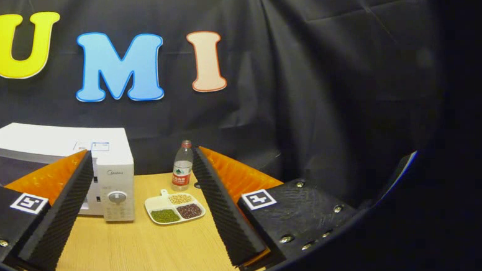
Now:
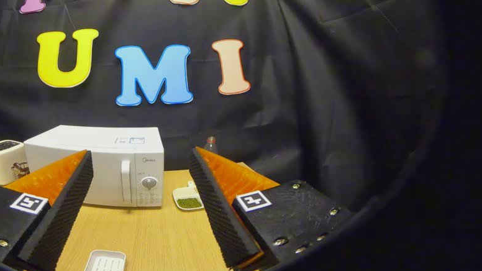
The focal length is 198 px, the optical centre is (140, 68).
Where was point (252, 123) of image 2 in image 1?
[227, 123]
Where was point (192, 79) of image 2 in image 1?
[163, 73]
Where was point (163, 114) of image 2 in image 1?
[129, 111]
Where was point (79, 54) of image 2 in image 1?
[36, 40]
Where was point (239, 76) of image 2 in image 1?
[215, 71]
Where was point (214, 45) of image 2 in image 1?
[189, 36]
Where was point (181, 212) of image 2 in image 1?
[157, 227]
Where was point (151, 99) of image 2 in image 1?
[116, 95]
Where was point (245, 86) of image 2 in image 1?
[221, 83]
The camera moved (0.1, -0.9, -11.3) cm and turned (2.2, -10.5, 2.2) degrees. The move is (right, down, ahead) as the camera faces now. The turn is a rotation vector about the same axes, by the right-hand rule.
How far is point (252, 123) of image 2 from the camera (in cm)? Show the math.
Match in image 1: (227, 123)
Lens distortion: too large to triangulate
Depth by eye ≈ 82.0 cm
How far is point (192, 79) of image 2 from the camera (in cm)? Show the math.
Match in image 1: (163, 73)
Lens distortion: small
With the camera's turn undone = (163, 73) rotated by (-2.2, 10.5, -2.2) degrees = (201, 79)
Shift in x = 201 - 192 = 9 px, too small to triangulate
Depth by eye ≈ 88.7 cm
